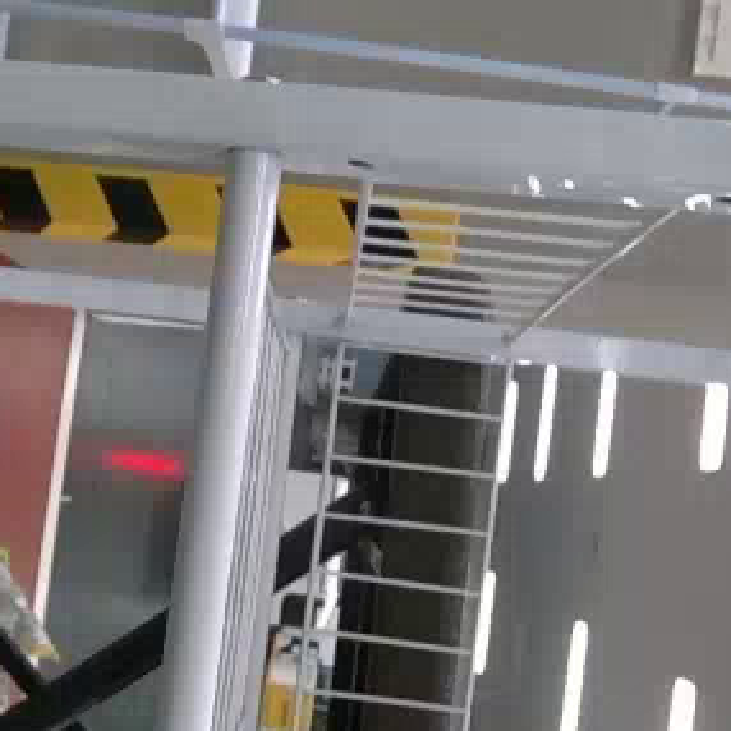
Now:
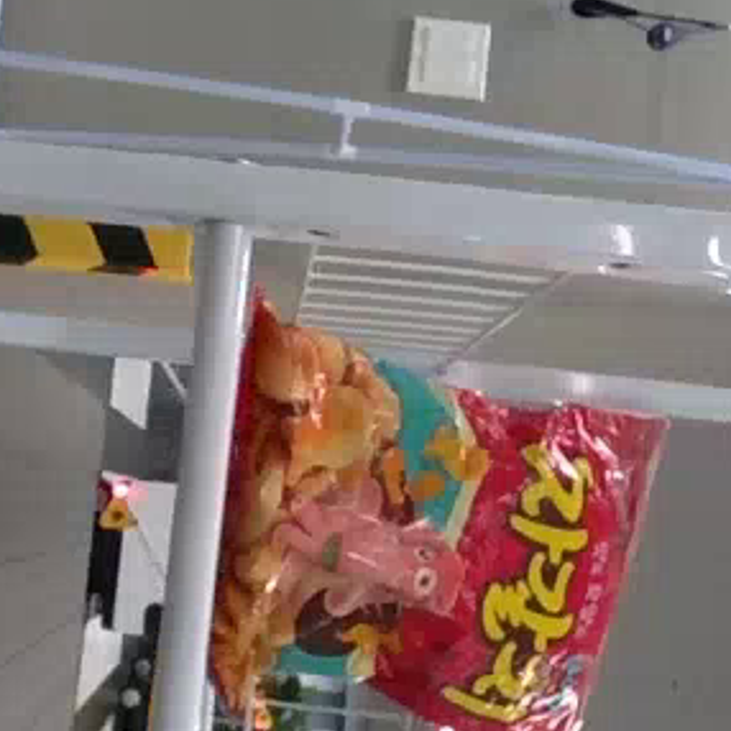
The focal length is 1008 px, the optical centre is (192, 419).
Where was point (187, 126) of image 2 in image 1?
hidden
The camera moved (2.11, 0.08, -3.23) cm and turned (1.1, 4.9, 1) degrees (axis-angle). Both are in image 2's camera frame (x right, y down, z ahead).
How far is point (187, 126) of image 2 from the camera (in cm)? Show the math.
Match in image 1: hidden, so can't triangulate
Estimated depth ≈ 152.2 cm
